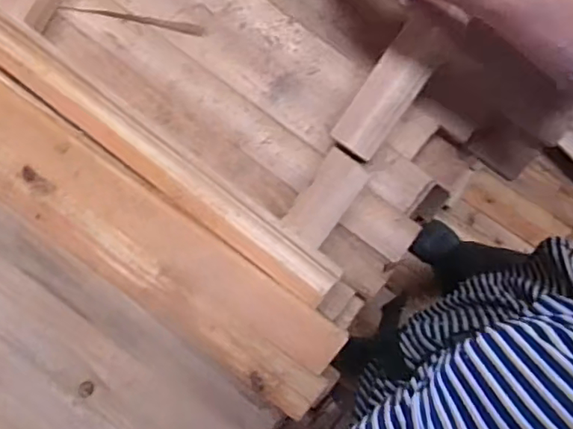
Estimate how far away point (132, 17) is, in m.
0.531
